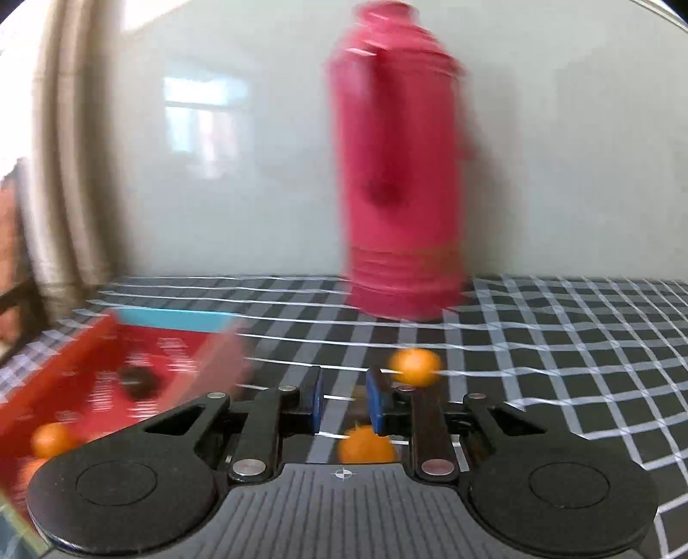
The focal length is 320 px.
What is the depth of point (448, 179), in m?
0.290
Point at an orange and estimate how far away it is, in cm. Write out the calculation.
Location: (416, 365)
Opposite edges: (390, 362), (437, 371)
Apparent size = sqrt((437 - 390)**2 + (371 - 362)**2) = 48 px
True size ~ 3.6 cm
Depth = focal length * true size / apparent size = 320 * 3.6 / 48 = 24.0 cm
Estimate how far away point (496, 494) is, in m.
0.045
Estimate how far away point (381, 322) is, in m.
0.336
